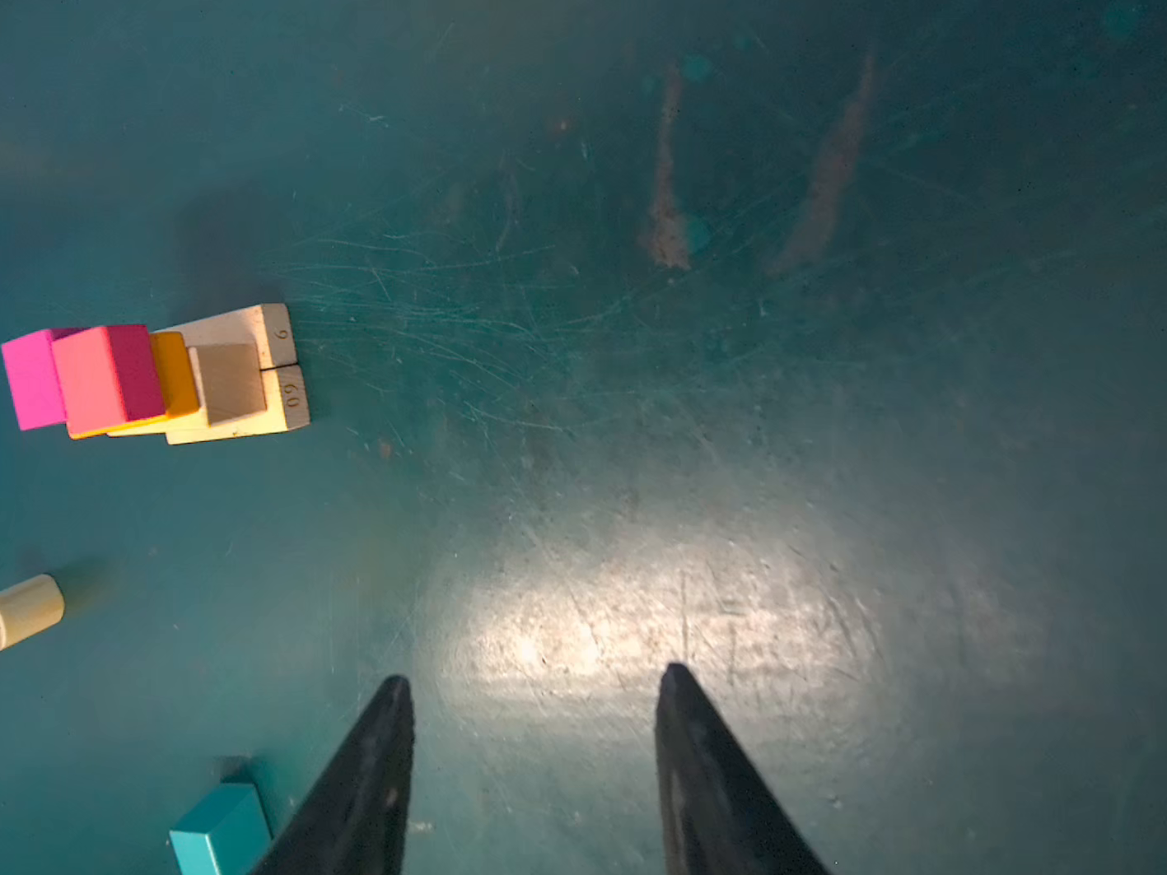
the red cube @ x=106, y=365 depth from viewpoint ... 7.0 inches
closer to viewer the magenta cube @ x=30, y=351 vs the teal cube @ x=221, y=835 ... the magenta cube
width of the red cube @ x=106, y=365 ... 1.2 inches
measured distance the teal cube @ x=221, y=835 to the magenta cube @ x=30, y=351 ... 9.1 inches
